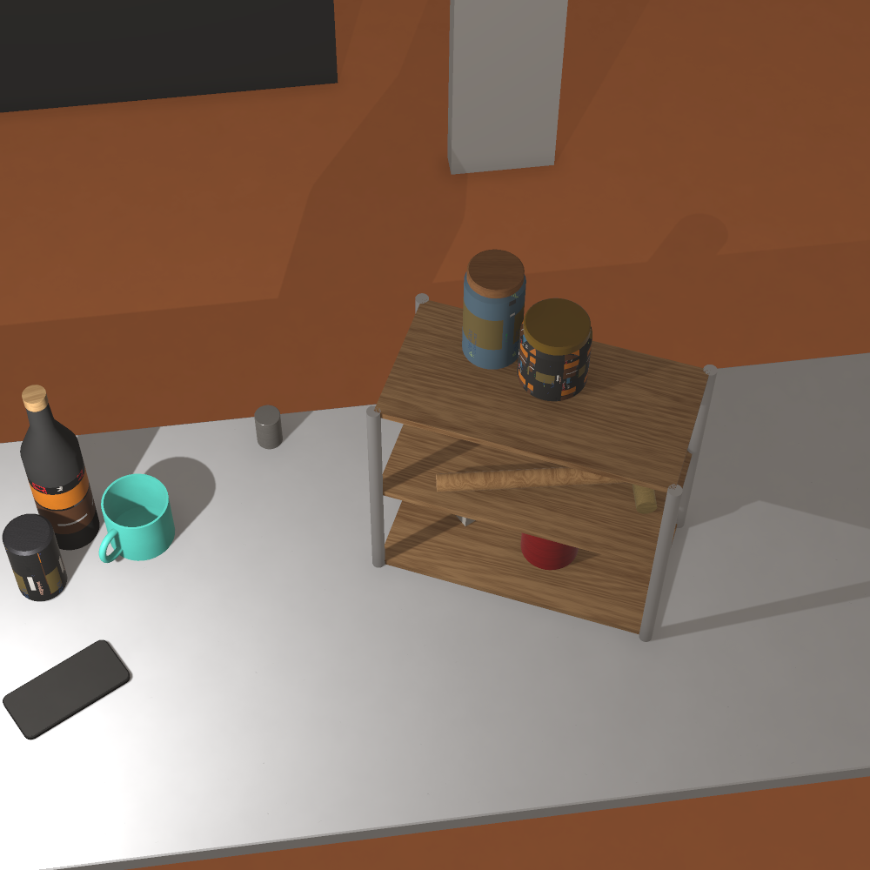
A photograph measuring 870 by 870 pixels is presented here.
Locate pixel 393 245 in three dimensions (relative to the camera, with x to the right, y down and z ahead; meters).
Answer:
(-0.093, -0.425, 3.951)

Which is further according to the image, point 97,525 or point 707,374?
point 97,525

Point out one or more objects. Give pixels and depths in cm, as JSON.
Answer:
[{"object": "mug", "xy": [137, 518], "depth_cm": 244.8}, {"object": "bottle", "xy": [57, 474], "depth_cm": 228.1}]

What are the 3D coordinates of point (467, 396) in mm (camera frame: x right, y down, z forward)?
(40, -47, 2153)

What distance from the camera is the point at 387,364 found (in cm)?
374.5

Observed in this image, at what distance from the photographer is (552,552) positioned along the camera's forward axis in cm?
235.9

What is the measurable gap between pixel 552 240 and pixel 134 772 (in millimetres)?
2048

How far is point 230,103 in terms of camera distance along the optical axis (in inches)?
166.30

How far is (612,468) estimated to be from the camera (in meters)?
2.089

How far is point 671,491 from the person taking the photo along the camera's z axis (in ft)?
6.793

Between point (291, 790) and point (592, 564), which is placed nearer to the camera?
point (291, 790)

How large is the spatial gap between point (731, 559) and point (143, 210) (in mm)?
2038

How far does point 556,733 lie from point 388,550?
0.351m

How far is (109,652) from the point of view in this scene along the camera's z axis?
2.316 meters

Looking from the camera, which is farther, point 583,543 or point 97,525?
point 97,525

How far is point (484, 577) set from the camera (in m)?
2.388

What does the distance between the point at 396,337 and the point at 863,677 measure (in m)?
1.699

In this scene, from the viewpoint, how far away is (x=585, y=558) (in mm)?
2407
